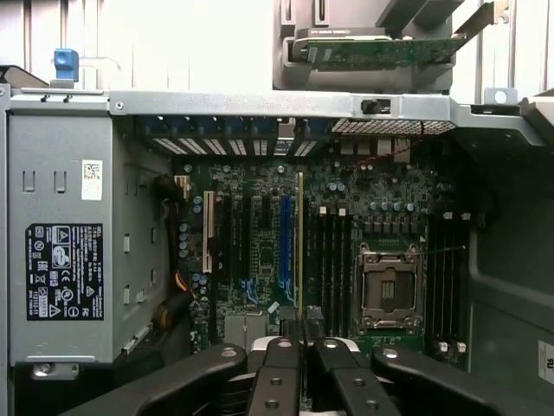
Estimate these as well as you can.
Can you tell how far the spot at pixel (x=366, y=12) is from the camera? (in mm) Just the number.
380
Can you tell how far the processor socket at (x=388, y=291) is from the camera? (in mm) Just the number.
375
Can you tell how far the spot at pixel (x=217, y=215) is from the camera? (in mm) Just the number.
368
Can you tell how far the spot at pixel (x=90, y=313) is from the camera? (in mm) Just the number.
224
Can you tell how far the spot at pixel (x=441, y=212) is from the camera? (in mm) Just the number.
373
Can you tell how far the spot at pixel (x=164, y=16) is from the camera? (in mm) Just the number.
378
